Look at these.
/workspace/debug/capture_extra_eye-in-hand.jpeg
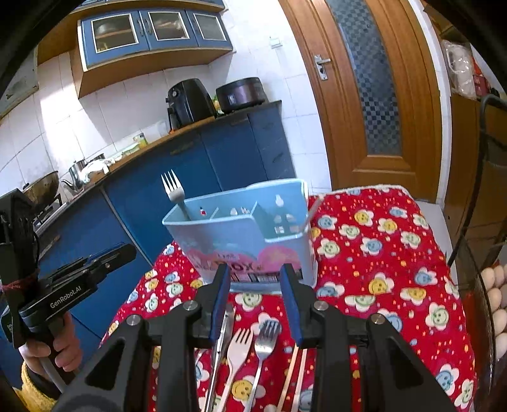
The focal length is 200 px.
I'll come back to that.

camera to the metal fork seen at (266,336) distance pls ~203 millimetres
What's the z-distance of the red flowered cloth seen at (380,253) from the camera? ~255 millimetres
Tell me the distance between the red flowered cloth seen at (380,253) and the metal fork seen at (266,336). ~209 millimetres
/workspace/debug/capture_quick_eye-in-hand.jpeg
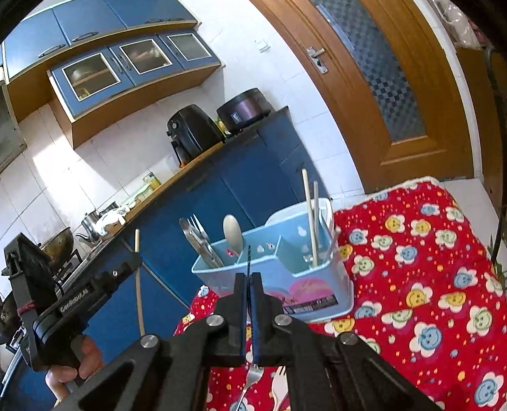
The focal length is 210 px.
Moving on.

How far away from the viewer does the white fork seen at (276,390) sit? ~179 millimetres
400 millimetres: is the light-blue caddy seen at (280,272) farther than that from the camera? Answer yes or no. No
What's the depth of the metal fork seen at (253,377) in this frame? ~217 millimetres
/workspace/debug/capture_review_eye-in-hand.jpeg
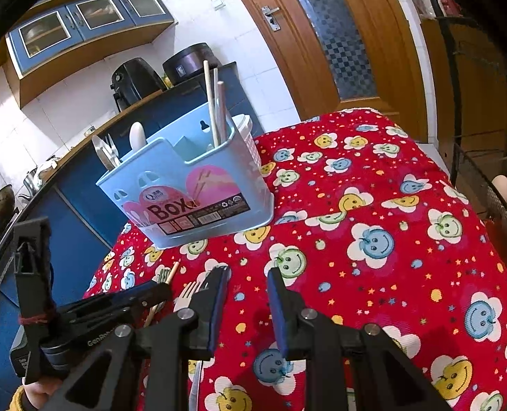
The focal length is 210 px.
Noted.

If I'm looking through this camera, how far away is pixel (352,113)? ~344 millimetres
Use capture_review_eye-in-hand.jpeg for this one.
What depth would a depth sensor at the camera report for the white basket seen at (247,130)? ~286 millimetres
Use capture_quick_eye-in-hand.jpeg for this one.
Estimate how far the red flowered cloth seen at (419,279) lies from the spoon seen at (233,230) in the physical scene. ~270 millimetres
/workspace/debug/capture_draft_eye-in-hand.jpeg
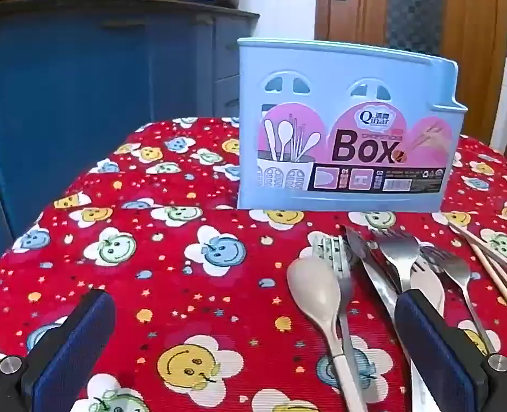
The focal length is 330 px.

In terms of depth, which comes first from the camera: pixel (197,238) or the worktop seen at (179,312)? The worktop seen at (179,312)
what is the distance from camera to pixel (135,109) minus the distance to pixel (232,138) ~319 millimetres
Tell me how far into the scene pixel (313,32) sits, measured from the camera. ~1297 millimetres
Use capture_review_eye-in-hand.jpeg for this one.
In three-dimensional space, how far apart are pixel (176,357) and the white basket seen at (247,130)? ~282 millimetres
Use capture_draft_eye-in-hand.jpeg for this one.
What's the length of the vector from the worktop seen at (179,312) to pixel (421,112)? ~219 millimetres
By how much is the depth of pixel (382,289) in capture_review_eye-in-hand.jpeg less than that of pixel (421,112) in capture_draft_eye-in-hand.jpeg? 107 millimetres
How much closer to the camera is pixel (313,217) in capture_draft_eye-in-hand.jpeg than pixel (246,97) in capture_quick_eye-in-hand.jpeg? 902 millimetres
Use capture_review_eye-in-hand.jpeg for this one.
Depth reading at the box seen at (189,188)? ~210 millimetres
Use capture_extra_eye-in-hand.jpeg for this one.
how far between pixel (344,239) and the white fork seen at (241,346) ~234 millimetres
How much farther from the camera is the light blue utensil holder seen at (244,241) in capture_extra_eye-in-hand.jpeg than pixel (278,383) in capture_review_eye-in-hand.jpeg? 116 millimetres
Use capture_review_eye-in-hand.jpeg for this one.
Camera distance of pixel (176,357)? ~51 millimetres
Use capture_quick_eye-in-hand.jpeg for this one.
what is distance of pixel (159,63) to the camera ~948 millimetres
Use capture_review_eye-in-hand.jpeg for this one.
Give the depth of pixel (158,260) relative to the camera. ~247 millimetres
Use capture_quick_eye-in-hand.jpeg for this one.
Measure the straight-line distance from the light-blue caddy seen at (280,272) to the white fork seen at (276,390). ~150 millimetres
